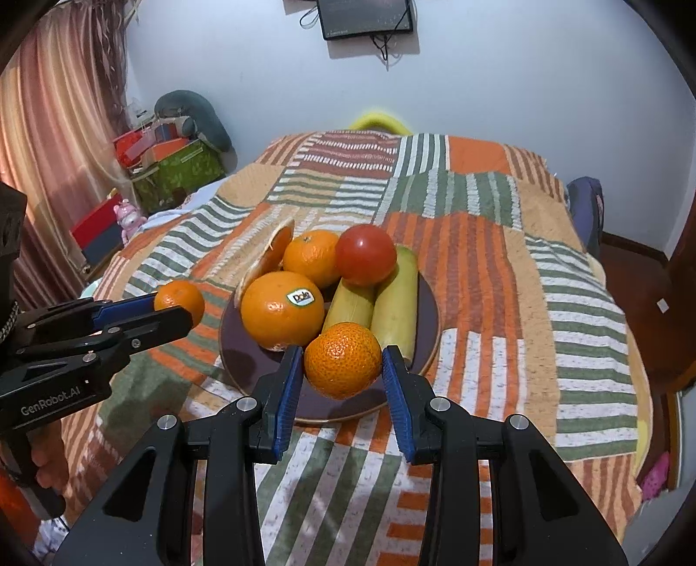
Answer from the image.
excess range of the surface at 283,133 relative to the surface at 307,504 ... 115.2cm.
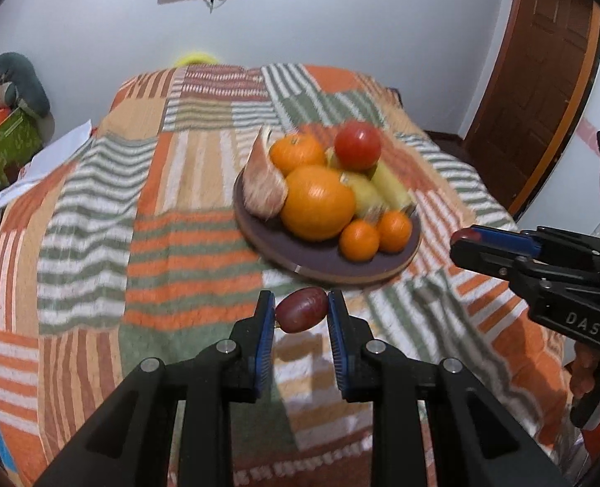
excess range of the surface at 136,261 relative to the surface at 306,304 ... 7.7cm.
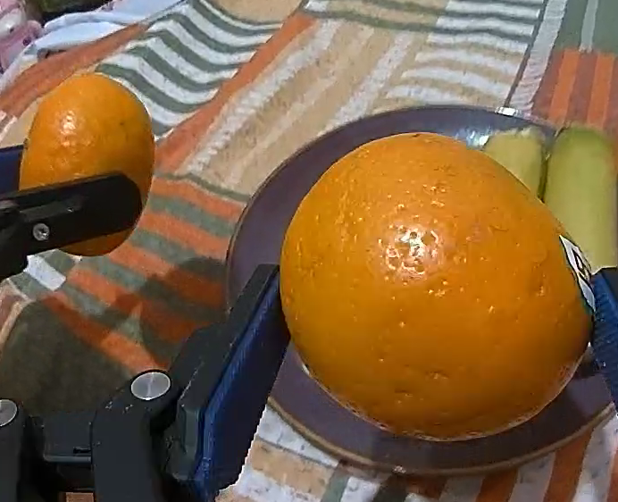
excess range of the surface at 319,148 relative to the surface at 523,223 ... 19.5cm.
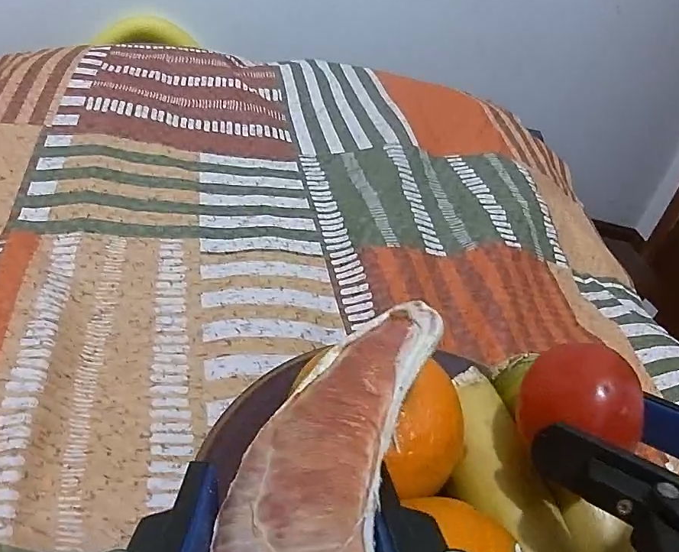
excess range of the surface at 570,14 relative to the surface at 324,508 ... 110.5cm.
